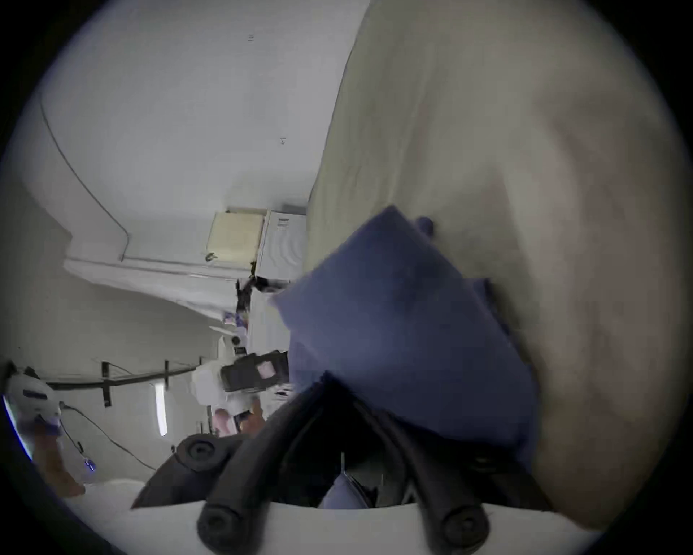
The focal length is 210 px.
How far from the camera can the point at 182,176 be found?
3.652 feet

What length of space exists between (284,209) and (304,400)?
178.6cm

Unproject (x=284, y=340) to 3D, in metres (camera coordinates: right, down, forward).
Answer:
(-0.390, 0.393, 1.217)

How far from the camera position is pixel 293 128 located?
935mm

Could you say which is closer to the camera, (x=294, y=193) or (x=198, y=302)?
(x=294, y=193)

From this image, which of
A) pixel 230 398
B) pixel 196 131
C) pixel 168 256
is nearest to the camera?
pixel 230 398

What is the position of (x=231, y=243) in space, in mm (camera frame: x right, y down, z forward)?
(-938, -282, 1492)

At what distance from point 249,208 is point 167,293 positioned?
5.565 feet

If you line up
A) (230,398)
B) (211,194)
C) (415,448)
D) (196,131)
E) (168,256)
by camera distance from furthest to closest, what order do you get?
(168,256) → (211,194) → (196,131) → (230,398) → (415,448)

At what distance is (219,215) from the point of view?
1525mm

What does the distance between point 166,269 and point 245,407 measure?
275.4 cm

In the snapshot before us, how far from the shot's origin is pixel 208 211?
1.57 meters

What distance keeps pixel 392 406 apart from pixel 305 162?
140.2 centimetres

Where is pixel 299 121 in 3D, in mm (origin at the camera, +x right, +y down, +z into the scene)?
(-256, -853, 892)

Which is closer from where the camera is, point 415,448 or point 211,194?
point 415,448

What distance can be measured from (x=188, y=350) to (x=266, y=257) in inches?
111.79

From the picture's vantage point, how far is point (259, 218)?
159.5 centimetres

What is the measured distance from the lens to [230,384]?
23.6cm

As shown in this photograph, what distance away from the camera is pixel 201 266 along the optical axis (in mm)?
2053

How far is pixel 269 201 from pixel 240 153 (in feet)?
1.74

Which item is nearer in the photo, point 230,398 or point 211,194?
point 230,398

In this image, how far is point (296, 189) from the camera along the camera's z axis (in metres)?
1.44

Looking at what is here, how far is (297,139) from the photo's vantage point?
1.01 metres
